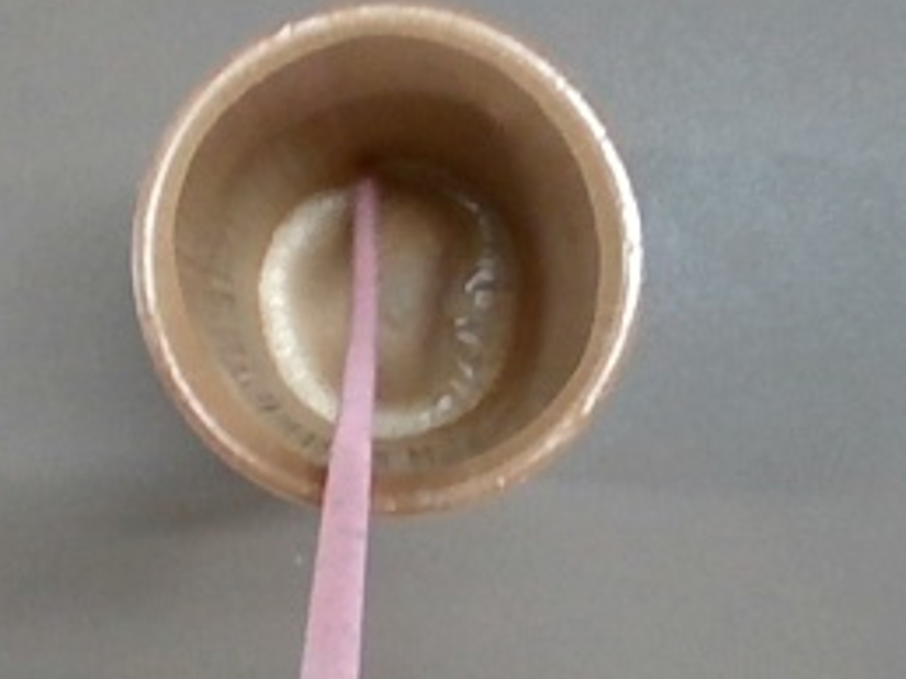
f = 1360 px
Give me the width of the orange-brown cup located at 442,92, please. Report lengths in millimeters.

80 millimeters

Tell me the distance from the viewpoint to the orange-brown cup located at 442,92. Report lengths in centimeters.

24.3 centimeters

